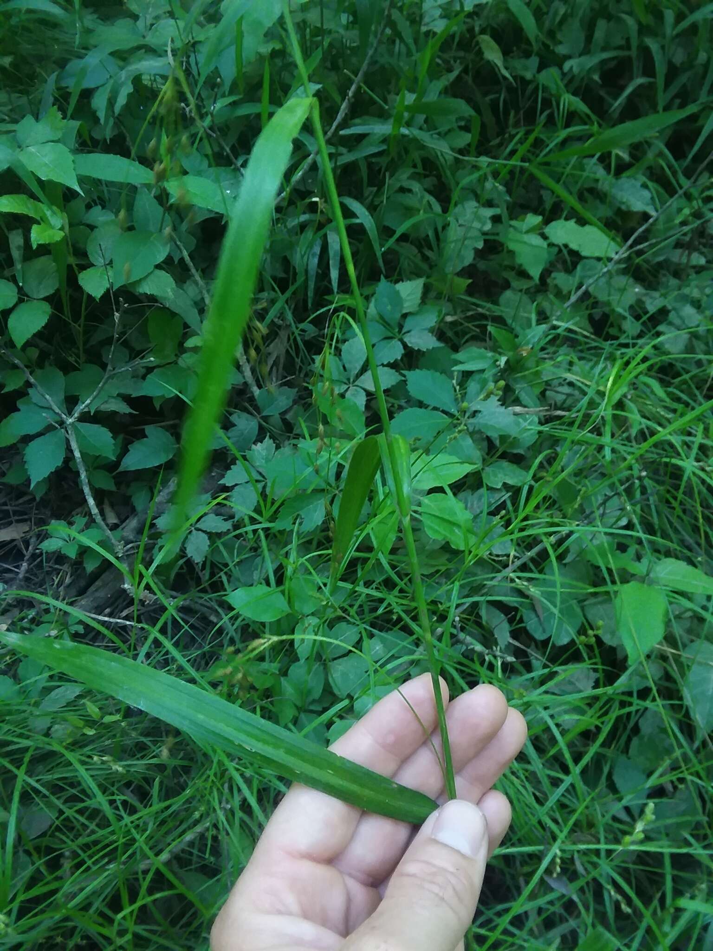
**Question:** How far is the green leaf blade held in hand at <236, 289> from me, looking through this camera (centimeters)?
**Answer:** 30.2

